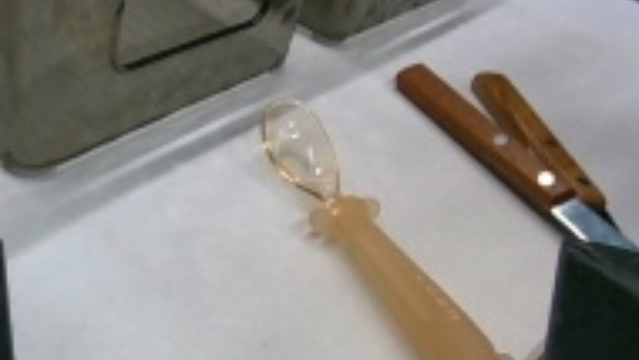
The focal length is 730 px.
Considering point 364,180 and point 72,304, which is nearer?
point 72,304

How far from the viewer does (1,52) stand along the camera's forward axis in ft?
0.69

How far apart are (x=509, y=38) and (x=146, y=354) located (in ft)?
1.03

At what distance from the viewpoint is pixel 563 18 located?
486 mm

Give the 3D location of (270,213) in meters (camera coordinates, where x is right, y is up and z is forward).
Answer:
(-0.018, -0.012, 0.258)

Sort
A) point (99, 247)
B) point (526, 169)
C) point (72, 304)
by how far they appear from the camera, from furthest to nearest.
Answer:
point (526, 169), point (99, 247), point (72, 304)

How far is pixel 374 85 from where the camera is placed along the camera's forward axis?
0.35 m

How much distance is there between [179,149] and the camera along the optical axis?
27.1cm

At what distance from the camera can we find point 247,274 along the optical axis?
23.1cm

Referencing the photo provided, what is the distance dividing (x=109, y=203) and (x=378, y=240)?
0.296ft

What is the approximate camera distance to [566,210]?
0.29m

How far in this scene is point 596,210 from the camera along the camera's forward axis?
29.8 centimetres

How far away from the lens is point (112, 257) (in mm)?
219

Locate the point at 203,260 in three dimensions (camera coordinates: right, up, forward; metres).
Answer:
(-0.037, -0.026, 0.229)

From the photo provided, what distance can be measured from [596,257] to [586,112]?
316 mm

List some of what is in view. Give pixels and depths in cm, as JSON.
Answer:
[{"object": "spoon", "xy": [385, 274], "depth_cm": 23.3}]

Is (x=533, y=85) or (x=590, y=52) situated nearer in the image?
(x=533, y=85)

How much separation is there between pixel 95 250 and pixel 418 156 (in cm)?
14.9
